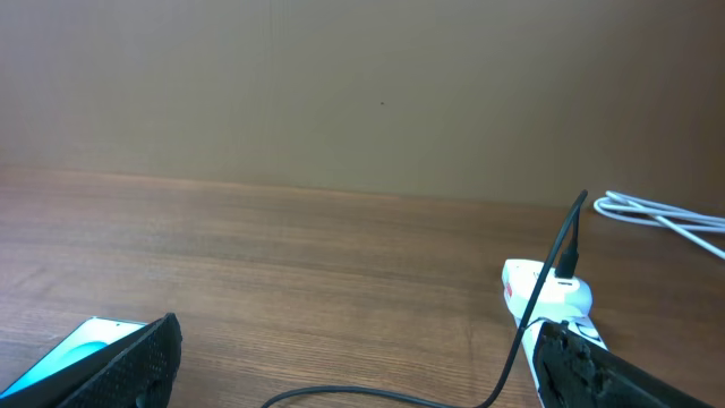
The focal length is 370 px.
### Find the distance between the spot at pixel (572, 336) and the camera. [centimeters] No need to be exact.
8 centimeters

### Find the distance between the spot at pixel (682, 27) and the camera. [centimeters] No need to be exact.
49 centimeters

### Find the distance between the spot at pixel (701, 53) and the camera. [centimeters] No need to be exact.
50 centimeters

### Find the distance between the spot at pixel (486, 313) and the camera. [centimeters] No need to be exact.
38 centimeters

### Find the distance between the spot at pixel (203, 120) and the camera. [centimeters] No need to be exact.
63 centimeters

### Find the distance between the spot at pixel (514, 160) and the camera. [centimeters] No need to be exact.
60 centimeters

